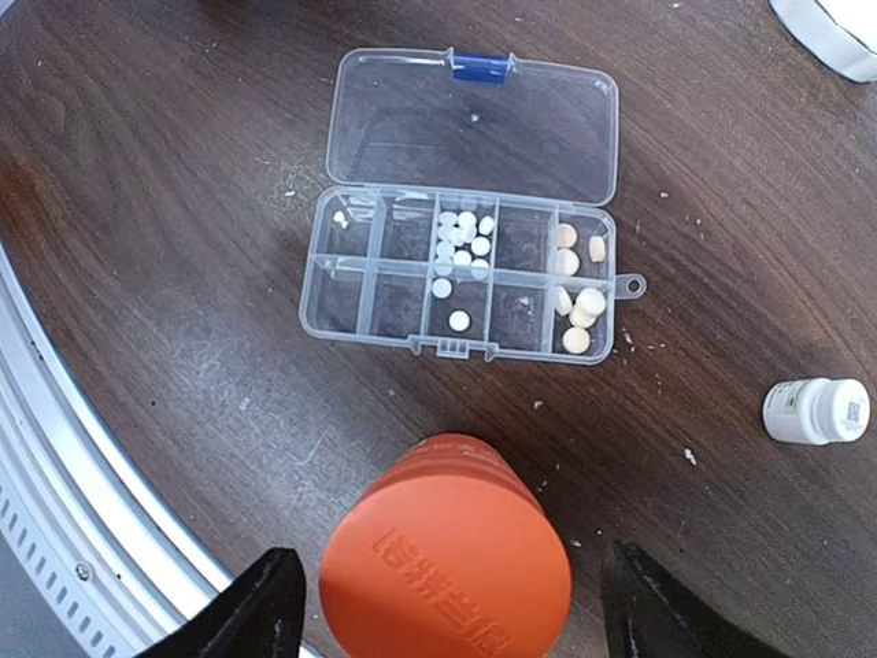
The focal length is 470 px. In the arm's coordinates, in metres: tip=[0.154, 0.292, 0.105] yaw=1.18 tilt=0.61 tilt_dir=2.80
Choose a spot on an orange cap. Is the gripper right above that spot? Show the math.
Orange cap: pixel (446, 565)
Spot straight below the gripper: (452, 574)
Error right in the picture ~ 0.000 m
Error up in the picture ~ 0.006 m
Picture right, in the arm's axes = (cos(yaw), sin(yaw)) = (cos(1.18), sin(1.18)) = (0.381, 0.925)
Picture up, in the arm's axes = (-sin(yaw), cos(yaw)) = (-0.925, 0.381)
Move = error right * picture right + error up * picture up = 0.000 * (0.381, 0.925) + 0.006 * (-0.925, 0.381) = (-0.006, 0.002) m
Goal = tip + move = (0.154, 0.292) + (-0.006, 0.002) = (0.148, 0.294) m
Distance to move = sqrt((-0.006)**2 + 0.002**2) = 0.006 m
Lined up (within 0.02 m)? 0.006 < 0.02, so yes
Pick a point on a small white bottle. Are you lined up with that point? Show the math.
Small white bottle: pixel (811, 411)
Spot straight below the gripper: (452, 574)
Error right in the picture ~ 0.150 m
Error up in the picture ~ 0.027 m
Picture right, in the arm's axes = (cos(yaw), sin(yaw)) = (cos(1.18), sin(1.18)) = (0.381, 0.925)
Picture up, in the arm's axes = (-sin(yaw), cos(yaw)) = (-0.925, 0.381)
Move = error right * picture right + error up * picture up = 0.150 * (0.381, 0.925) + 0.027 * (-0.925, 0.381) = (0.032, 0.149) m
Goal = tip + move = (0.154, 0.292) + (0.032, 0.149) = (0.186, 0.441) m
Distance to move = sqrt(0.032**2 + 0.149**2) = 0.152 m
Lined up (within 0.02 m)? 0.152 >= 0.02, so no
